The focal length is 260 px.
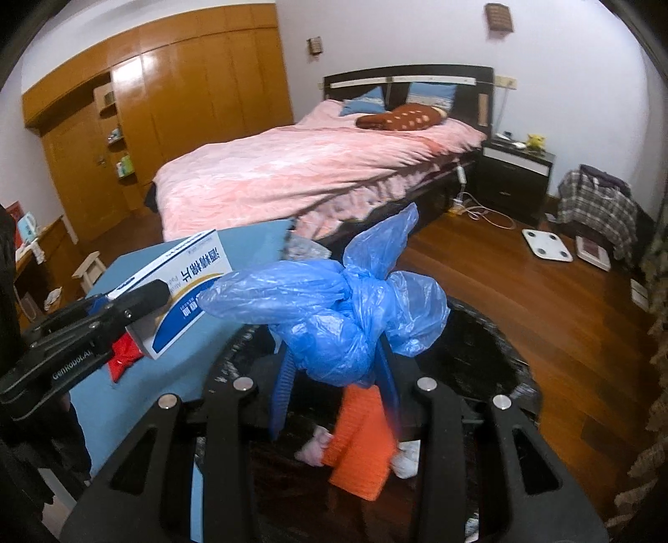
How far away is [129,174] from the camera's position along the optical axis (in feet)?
7.125

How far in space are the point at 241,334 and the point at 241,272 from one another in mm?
199

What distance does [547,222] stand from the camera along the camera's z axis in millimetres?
1282

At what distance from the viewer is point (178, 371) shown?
276 mm

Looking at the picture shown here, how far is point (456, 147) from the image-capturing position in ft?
4.164

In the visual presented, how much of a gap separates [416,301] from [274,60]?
388.2cm

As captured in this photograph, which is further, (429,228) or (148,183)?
(148,183)

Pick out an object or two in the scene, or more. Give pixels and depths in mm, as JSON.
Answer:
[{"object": "knotted blue plastic bag", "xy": [342, 317], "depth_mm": 108}, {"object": "black liner", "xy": [501, 346], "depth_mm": 225}, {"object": "polished wood floor", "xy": [543, 300], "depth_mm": 850}]

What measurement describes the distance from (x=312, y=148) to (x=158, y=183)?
1097 mm

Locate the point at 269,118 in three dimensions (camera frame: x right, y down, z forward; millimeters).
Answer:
(-911, -2135, 2970)

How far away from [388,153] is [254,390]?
1120 mm

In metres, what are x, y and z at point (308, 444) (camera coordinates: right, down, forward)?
(-0.040, 0.251, 0.315)

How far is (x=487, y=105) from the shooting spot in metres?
1.309

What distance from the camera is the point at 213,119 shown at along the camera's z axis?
8.186 ft

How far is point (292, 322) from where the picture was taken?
0.106 metres

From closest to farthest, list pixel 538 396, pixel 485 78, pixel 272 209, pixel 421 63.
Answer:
pixel 538 396
pixel 272 209
pixel 485 78
pixel 421 63

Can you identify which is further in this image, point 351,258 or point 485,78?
point 485,78

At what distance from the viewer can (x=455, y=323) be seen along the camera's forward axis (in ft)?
0.934
